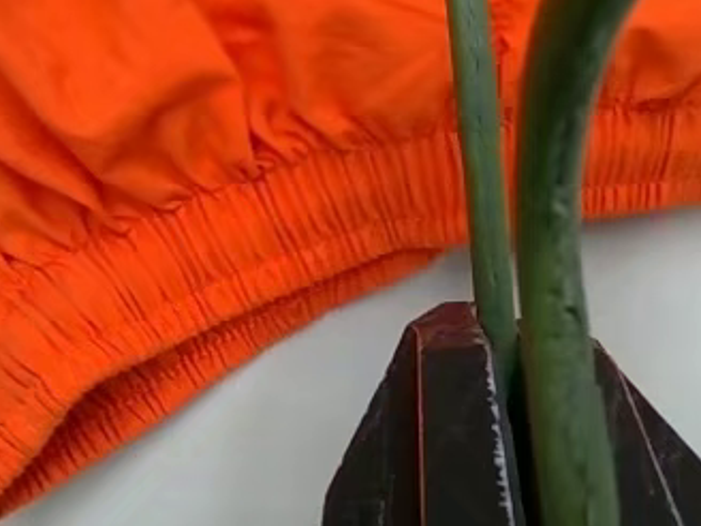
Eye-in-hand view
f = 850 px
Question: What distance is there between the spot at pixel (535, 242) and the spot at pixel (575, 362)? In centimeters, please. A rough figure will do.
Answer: They're about 1 centimeter apart.

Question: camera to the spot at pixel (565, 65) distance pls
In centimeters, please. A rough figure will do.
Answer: 6 centimeters or so.

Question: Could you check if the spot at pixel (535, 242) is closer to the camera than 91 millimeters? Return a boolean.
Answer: true

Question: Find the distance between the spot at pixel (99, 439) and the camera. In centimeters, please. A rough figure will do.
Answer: Its depth is about 17 centimeters.

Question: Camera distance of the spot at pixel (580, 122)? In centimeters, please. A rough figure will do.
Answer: Depth: 6 centimeters.

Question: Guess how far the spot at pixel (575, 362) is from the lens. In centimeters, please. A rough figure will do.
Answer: Its depth is about 7 centimeters.

